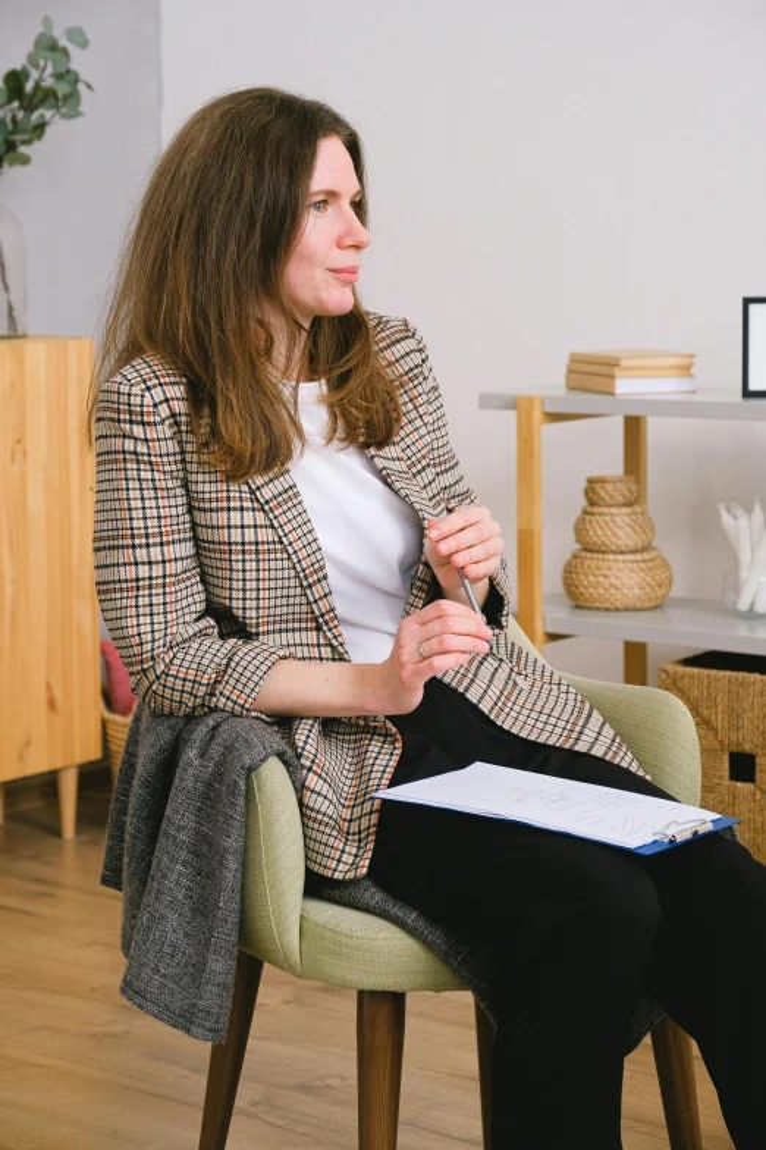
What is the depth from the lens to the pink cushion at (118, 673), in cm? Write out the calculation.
Edge pixels: (113, 643), (120, 716)
True size across the view ≈ 15.4 cm
Size in the image = sqrt((120 - 113)^2 + (716 - 643)^2) = 73 px
Focal length ≈ 1620 px
Distance from the camera = focal length * true size / size in the image = 1620 * 15.4 / 73 = 341.8 cm
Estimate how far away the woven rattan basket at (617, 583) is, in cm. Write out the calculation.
Edge pixels: (562, 581), (672, 578)
True size across the view ≈ 19.0 cm
Size in the image = sqrt((672 - 562)^2 + (581 - 578)^2) = 110 px
Distance from the camera = focal length * true size / size in the image = 1620 * 19.0 / 110 = 279.8 cm
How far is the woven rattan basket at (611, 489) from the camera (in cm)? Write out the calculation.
Edge pixels: (584, 492), (639, 490)
True size across the view ≈ 9.5 cm
Size in the image = sqrt((639 - 584)^2 + (492 - 490)^2) = 55 px
Distance from the camera = focal length * true size / size in the image = 1620 * 9.5 / 55 = 279.8 cm
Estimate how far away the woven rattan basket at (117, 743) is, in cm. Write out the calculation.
Edge pixels: (130, 713), (113, 784)
True size across the view ≈ 14.9 cm
Size in the image = sqrt((130 - 113)^2 + (784 - 713)^2) = 73 px
Distance from the camera = focal length * true size / size in the image = 1620 * 14.9 / 73 = 330.7 cm
